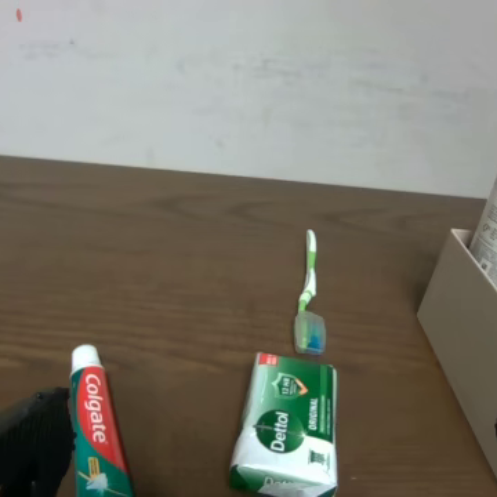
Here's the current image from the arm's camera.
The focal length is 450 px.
What distance lies between the toothpaste tube at (100, 457) and the tips of the gripper? Reply in plain English.
I'd put it at 7.3 in.
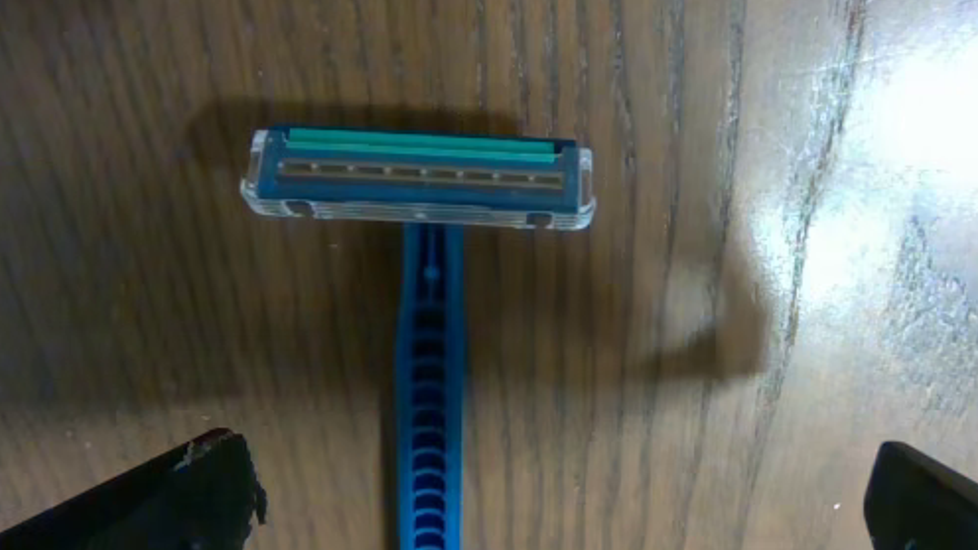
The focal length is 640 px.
What distance lies between the blue razor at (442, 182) and the tips of the gripper? Reply in plain English.
I'd put it at 1.9 in.
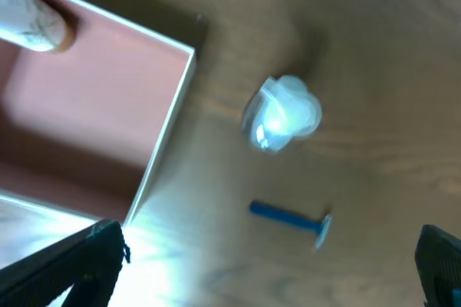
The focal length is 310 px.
What distance lies between the bottle at (8, 14) and the tips of the gripper? Reply in plain English.
I'd put it at 11.0 in.
